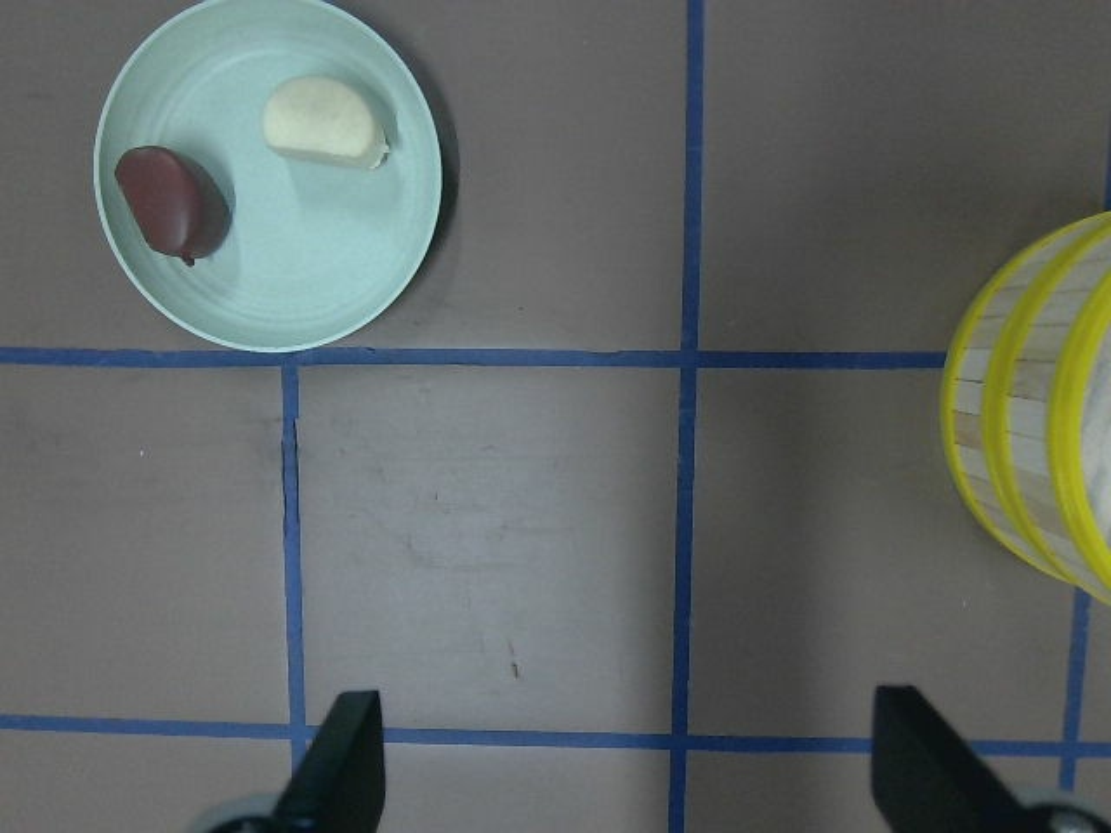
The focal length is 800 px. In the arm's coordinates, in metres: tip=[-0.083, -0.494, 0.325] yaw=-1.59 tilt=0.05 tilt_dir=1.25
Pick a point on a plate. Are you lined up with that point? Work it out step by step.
Plate: pixel (325, 243)
Spot straight below the gripper: (604, 463)
Error right in the picture: about -0.165 m
Error up in the picture: about 0.133 m
Picture right, in the arm's axes = (cos(yaw), sin(yaw)) = (cos(-1.59), sin(-1.59)) = (-0.019, -1.000)
Picture up, in the arm's axes = (-sin(yaw), cos(yaw)) = (1.000, -0.019)
Move = error right * picture right + error up * picture up = -0.165 * (-0.019, -1.000) + 0.133 * (1.000, -0.019) = (0.136, 0.162) m
Target = tip + move = (-0.083, -0.494) + (0.136, 0.162) = (0.053, -0.332) m
Length of the move = sqrt(0.136^2 + 0.162^2) = 0.212 m
Lined up (within 0.02 m)? 0.212 >= 0.02, so no
